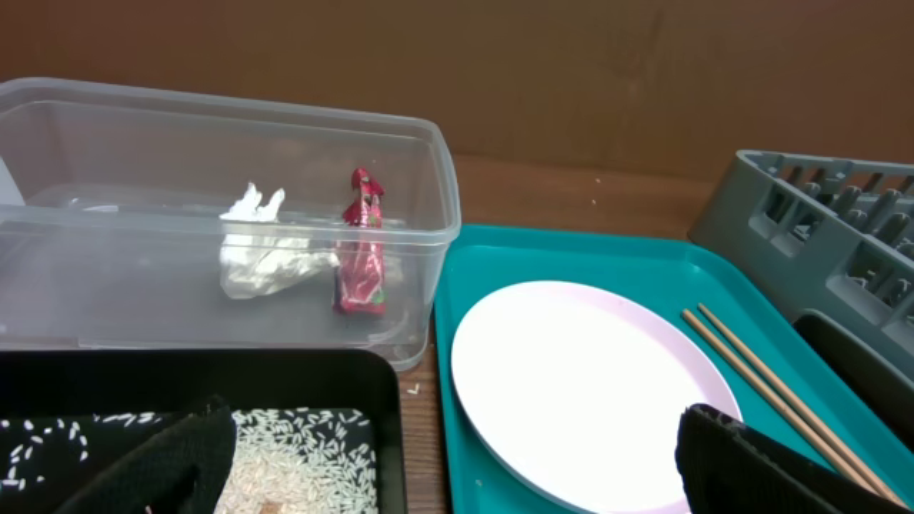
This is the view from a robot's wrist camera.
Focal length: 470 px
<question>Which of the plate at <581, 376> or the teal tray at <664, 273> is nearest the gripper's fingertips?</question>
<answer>the plate</answer>
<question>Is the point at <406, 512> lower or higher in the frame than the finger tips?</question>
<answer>lower</answer>
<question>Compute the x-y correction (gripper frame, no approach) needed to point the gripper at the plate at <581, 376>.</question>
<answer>right: 8.4 cm, down: 13.9 cm</answer>
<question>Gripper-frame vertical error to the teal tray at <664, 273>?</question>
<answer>down: 13.8 cm</answer>
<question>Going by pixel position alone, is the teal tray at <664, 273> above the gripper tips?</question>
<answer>yes</answer>
